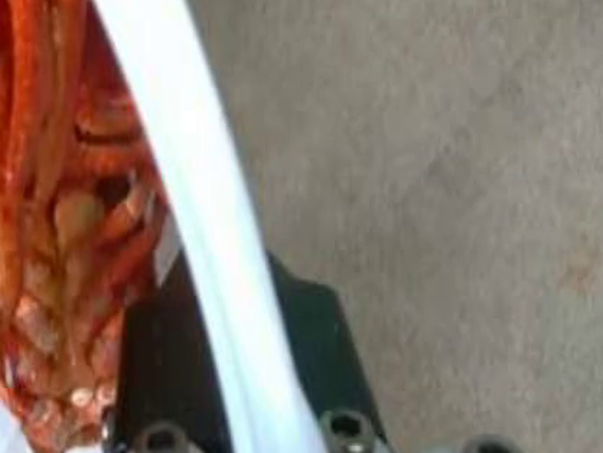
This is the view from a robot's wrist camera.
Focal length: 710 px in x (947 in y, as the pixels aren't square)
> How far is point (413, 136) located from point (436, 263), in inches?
My estimate is 3.7 inches.
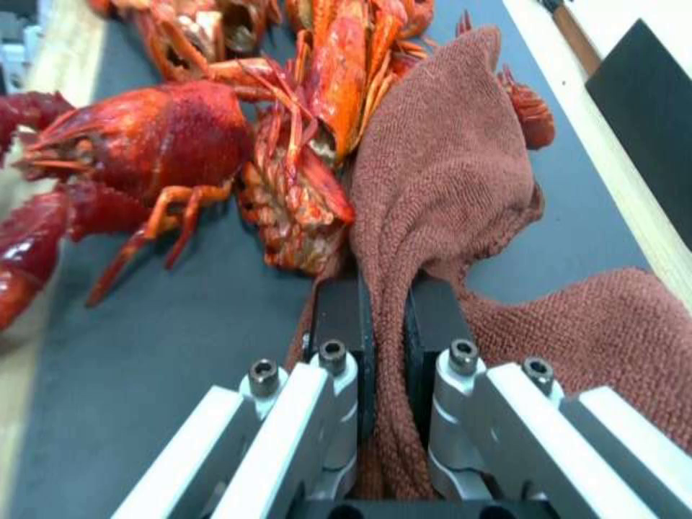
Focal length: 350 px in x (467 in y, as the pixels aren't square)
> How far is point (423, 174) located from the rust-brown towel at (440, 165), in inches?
My estimate is 0.3 inches.
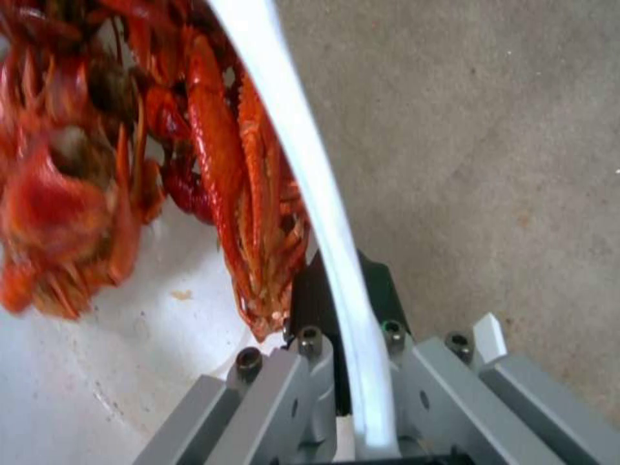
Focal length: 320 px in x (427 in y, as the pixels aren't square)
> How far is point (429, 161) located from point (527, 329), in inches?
My estimate is 13.6 inches.
